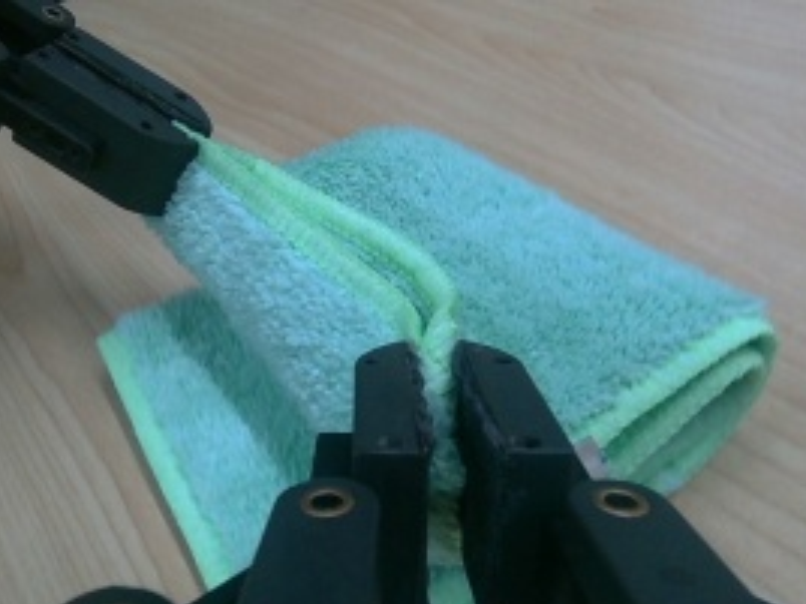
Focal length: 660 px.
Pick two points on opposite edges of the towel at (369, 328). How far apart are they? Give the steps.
Actual size ≈ 14.1 cm
Endpoints: (116, 380), (682, 264)
Apparent size = √((682 − 116)² + (380 − 264)²) = 578 px
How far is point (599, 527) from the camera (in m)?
0.07
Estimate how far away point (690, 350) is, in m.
0.11
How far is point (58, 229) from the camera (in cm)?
25.0
